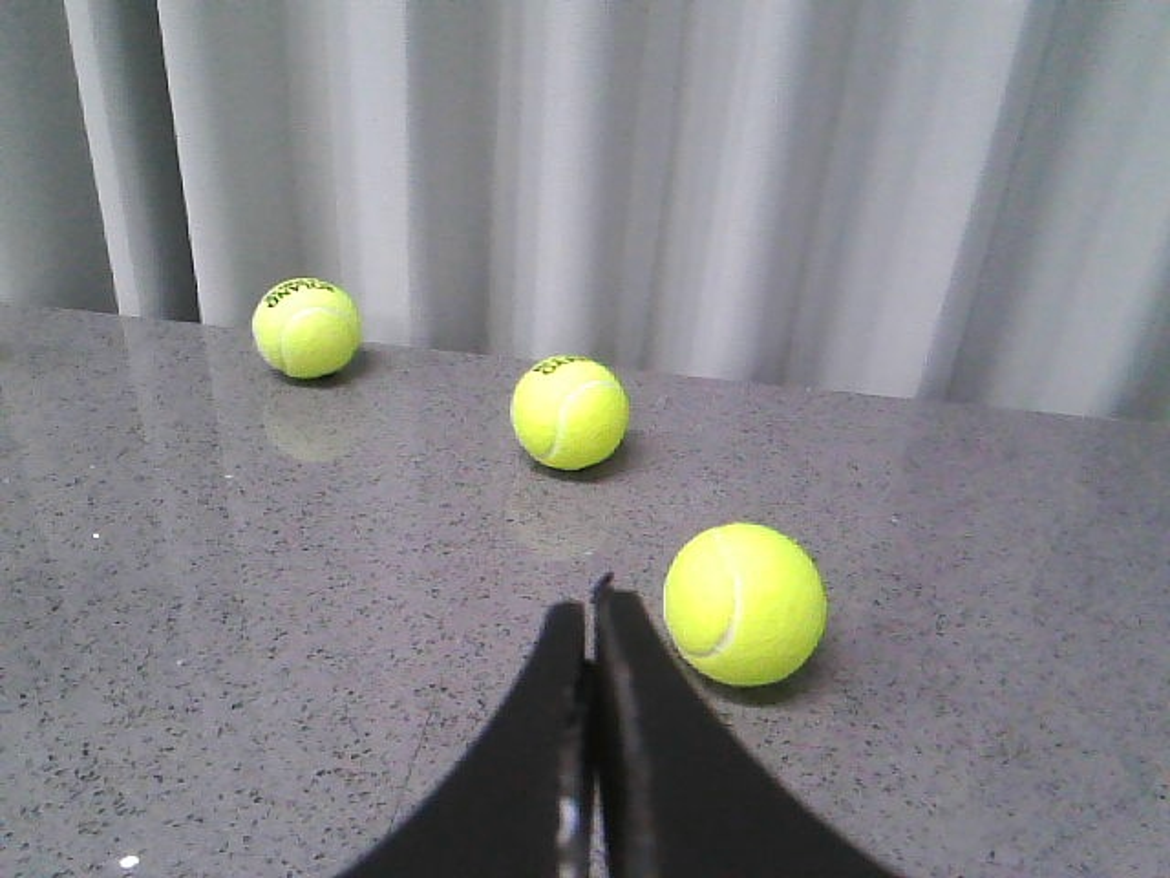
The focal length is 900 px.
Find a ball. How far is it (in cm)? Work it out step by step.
Pixel: (744, 604)
Edges: (664, 604), (827, 604)
Size in the image = 827 − 664 = 163 px
Physical size ≈ 6.6 cm
Distance from the camera = focal length × physical size / size in the image = 900 × 6.6 / 163 = 36.4 cm
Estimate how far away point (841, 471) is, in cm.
55.2
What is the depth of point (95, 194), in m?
0.70
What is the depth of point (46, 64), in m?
0.65
